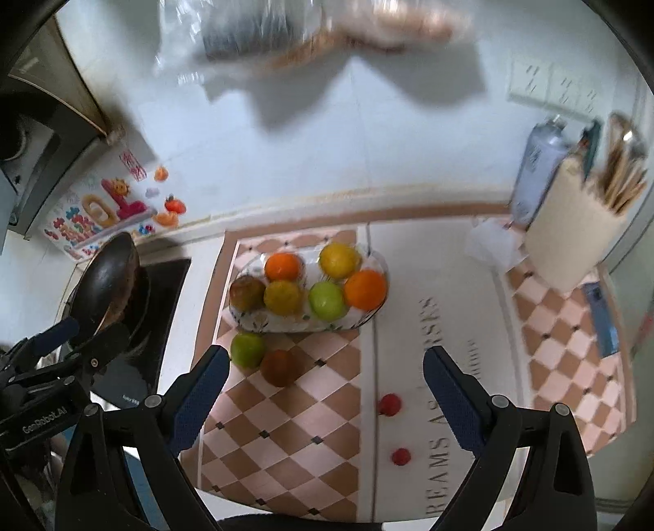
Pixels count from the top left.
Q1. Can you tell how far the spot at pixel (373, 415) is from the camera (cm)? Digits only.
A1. 30.8

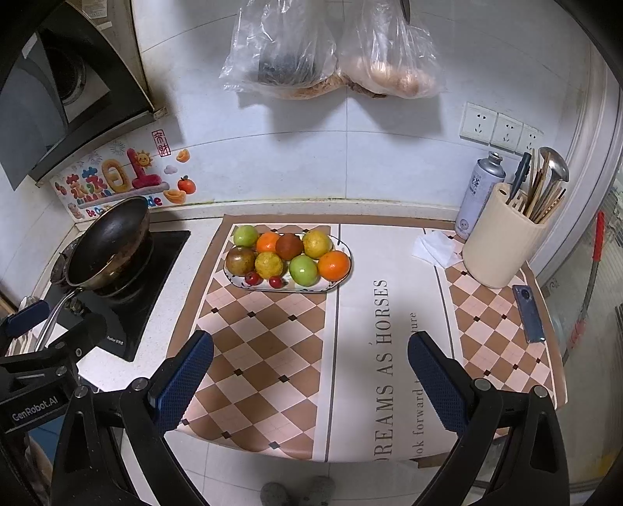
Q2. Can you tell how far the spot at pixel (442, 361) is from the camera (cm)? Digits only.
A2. 8.4

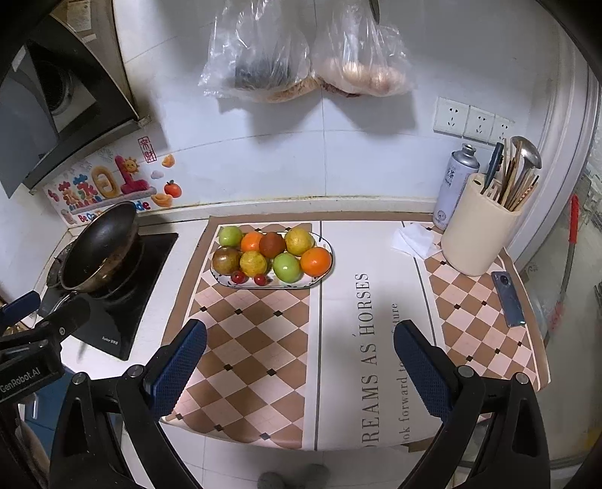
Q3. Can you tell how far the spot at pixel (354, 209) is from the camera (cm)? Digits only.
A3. 61.7

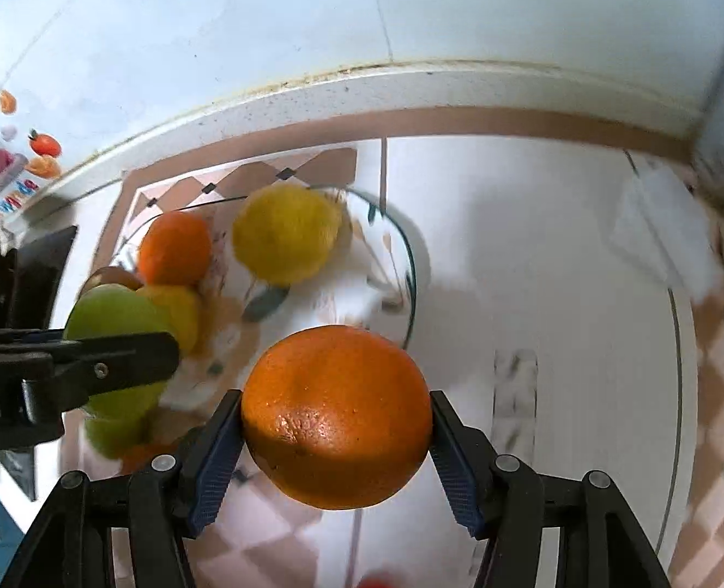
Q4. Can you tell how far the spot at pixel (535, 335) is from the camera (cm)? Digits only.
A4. 18.6

